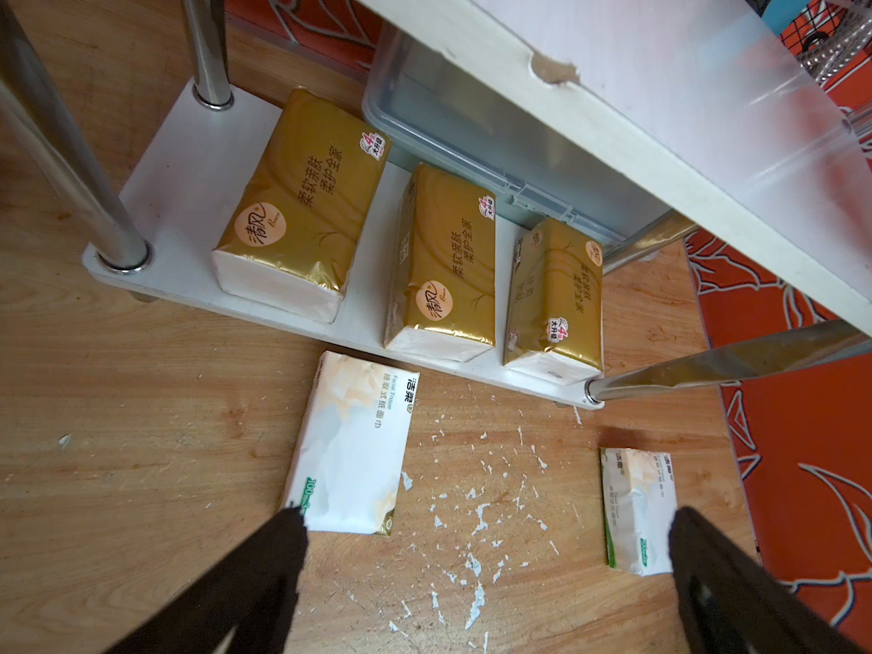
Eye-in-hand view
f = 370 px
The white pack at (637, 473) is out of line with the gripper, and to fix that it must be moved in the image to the left.
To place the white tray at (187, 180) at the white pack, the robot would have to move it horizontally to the right in the image.
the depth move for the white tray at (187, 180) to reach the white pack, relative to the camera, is farther
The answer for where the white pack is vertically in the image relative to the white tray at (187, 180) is down.
